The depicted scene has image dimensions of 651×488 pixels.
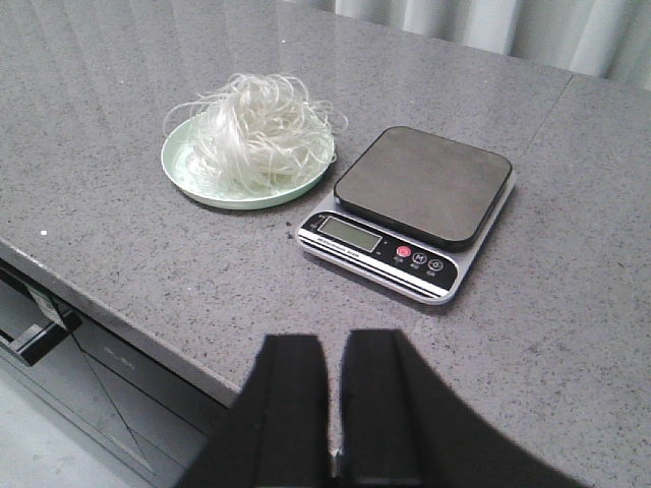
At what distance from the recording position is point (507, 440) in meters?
0.07

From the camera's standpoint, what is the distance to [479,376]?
0.36 m

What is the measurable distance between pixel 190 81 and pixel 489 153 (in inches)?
16.20

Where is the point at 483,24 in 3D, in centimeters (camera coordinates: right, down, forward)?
(23.9, -30.8, 74.9)

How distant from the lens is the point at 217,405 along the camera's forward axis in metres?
0.44

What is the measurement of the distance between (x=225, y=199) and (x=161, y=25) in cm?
48.9

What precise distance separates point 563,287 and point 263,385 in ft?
1.31

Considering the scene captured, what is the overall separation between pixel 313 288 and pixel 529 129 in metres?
0.35

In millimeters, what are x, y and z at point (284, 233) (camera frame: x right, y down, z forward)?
(-36, 1, 473)

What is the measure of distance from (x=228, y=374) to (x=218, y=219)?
0.564 feet

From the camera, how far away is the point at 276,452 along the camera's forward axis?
72 mm

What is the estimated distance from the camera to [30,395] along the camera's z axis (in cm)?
124.3

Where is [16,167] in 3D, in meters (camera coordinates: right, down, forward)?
(-0.329, -0.070, 0.545)

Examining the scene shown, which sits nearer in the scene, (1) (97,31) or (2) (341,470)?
(2) (341,470)

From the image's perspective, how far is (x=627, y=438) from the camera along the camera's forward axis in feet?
1.09

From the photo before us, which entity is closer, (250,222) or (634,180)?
(250,222)

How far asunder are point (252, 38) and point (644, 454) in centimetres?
72.2

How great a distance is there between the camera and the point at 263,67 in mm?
719

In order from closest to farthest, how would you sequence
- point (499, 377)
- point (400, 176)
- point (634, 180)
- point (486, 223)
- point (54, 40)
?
point (499, 377), point (486, 223), point (400, 176), point (634, 180), point (54, 40)

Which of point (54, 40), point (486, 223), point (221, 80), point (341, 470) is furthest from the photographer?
point (54, 40)

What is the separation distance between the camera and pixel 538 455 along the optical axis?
12.75 inches

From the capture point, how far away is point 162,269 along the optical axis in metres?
0.44

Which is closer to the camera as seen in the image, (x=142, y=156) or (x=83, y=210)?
(x=83, y=210)
